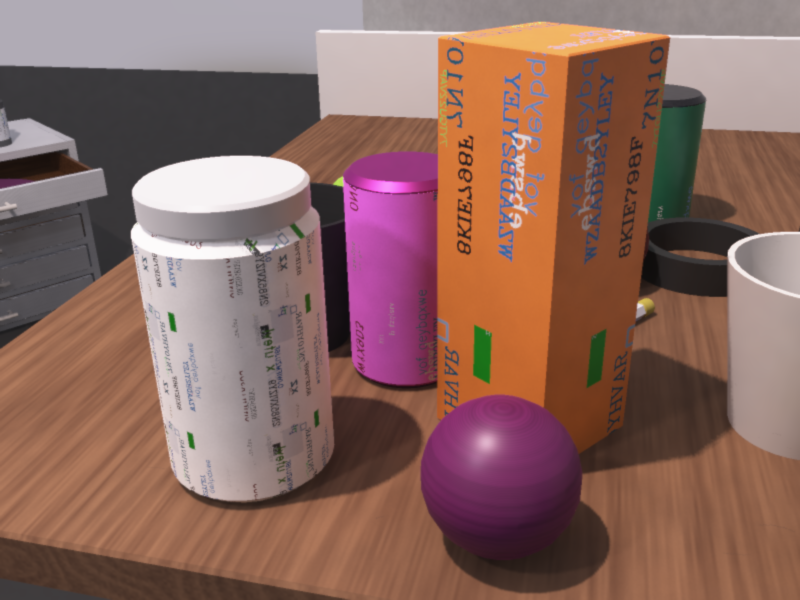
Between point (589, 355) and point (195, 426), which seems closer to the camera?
point (195, 426)

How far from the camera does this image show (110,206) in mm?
2835

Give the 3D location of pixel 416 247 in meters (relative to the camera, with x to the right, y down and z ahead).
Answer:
(0.009, -0.027, 0.419)

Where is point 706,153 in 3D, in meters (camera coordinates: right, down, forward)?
(0.335, -0.160, 0.882)

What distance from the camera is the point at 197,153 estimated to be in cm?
344.2

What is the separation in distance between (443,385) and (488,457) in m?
0.115

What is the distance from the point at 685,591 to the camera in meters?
0.321

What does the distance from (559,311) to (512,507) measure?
0.090m

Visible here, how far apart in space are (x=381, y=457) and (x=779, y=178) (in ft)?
1.923

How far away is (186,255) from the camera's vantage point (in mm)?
316

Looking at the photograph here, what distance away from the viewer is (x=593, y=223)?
344 mm

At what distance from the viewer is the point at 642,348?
1.631 feet

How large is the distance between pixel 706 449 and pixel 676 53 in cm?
68.0

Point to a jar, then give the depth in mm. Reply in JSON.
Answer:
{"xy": [236, 323], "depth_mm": 327}

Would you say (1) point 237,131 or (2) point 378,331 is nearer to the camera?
(2) point 378,331

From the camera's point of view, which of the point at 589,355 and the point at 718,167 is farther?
the point at 718,167

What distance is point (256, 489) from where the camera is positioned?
36.4cm

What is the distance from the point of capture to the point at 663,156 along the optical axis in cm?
63.8
